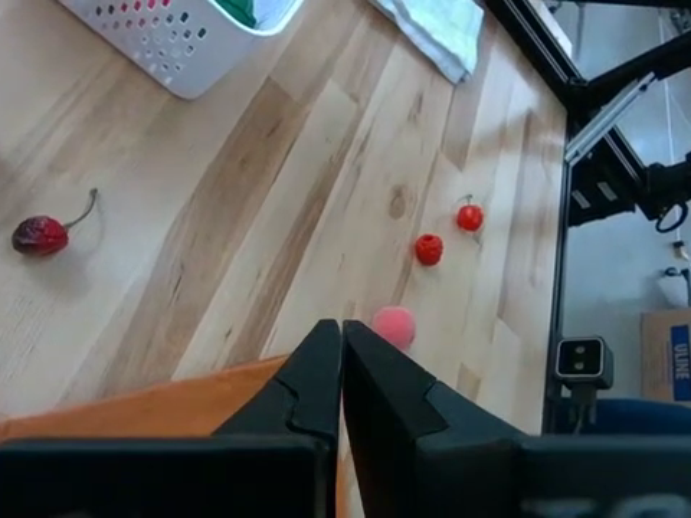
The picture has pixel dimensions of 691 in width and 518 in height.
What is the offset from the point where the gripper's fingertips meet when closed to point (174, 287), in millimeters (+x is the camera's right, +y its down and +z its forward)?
(-97, -4, 146)

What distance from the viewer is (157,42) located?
24.9 cm

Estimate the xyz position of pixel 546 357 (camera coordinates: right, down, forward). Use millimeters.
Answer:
(210, 104, 509)

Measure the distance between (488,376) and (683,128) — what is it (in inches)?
213.55

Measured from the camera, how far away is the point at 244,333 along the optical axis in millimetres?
278

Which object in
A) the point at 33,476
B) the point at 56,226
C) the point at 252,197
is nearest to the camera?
the point at 33,476

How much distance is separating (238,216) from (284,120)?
0.306 feet

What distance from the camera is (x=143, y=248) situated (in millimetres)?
249

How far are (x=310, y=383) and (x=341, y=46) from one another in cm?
39.8

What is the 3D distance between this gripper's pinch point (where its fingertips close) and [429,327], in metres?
0.296

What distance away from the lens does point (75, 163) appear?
0.236 meters

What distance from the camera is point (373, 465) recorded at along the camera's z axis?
0.077m

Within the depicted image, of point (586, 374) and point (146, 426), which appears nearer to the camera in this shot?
point (146, 426)

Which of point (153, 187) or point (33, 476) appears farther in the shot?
point (153, 187)

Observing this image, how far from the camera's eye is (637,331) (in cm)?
316.7

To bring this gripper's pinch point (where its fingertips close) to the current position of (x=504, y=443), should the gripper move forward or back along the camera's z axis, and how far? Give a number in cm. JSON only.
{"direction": "back", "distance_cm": 6.9}

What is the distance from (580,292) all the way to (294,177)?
280.2cm

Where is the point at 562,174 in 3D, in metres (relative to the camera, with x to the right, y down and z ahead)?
(0.294, -0.115, 0.663)

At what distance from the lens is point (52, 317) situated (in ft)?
0.693

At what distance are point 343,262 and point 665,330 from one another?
349.2cm

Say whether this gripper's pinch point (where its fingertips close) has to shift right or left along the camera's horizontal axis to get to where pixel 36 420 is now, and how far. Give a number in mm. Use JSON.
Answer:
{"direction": "left", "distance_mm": 136}

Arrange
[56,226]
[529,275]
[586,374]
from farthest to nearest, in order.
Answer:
[529,275]
[586,374]
[56,226]

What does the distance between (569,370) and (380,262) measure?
253 mm

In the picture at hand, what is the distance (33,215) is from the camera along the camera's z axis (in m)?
0.216

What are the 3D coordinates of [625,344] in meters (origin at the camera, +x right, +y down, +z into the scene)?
(1.710, 0.527, 2.998)

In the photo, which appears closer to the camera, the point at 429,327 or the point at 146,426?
the point at 146,426

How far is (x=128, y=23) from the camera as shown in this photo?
0.243 m
